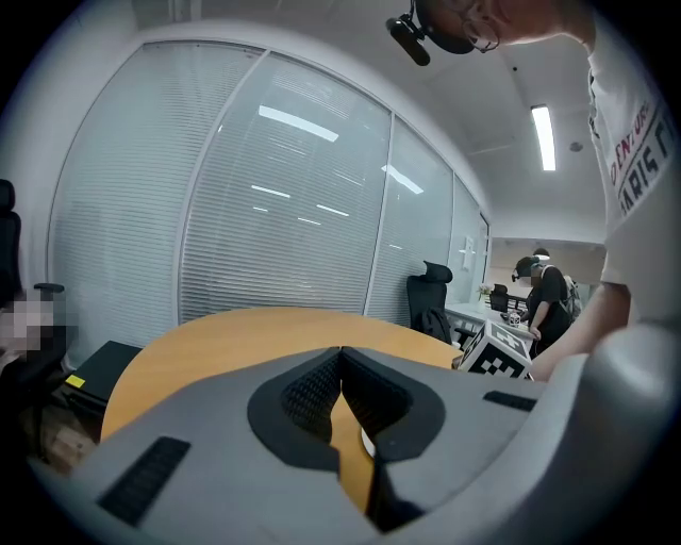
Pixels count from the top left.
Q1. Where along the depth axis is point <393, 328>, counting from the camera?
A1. around 28.8 in

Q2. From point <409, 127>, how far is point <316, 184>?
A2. around 45.4 in

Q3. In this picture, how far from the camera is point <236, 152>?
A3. around 23.4 in

